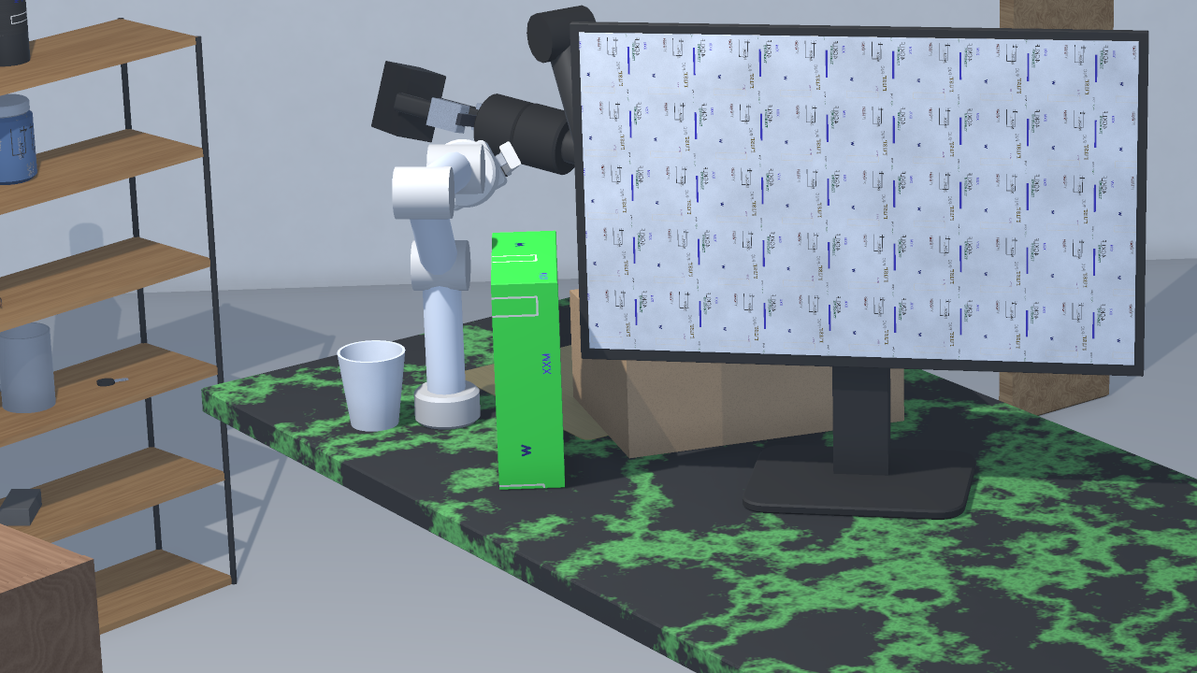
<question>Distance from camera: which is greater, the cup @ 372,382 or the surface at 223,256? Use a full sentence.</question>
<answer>In this photo, of the cup @ 372,382 and the surface at 223,256, the more distant one is the surface at 223,256.</answer>
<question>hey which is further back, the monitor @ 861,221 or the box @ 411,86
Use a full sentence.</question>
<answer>Of the monitor @ 861,221 and the box @ 411,86, the more distant from the viewpoint is the box.</answer>
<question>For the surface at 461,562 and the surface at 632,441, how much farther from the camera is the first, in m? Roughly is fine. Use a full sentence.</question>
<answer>The difference in camera distance, the surface at 461,562 minus the surface at 632,441, is 1.5 m.</answer>
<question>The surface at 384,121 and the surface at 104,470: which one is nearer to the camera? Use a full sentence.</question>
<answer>Looking at the surface at 384,121 and the surface at 104,470, what sits nearer the lens is the surface at 384,121.</answer>
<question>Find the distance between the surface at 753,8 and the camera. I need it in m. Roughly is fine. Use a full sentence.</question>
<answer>From the viewpoint of this photo, the surface at 753,8 is 6.5 m away.</answer>
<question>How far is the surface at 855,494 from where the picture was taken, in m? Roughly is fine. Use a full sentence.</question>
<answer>In camera coordinates, the surface at 855,494 has a depth of 3.8 m.</answer>
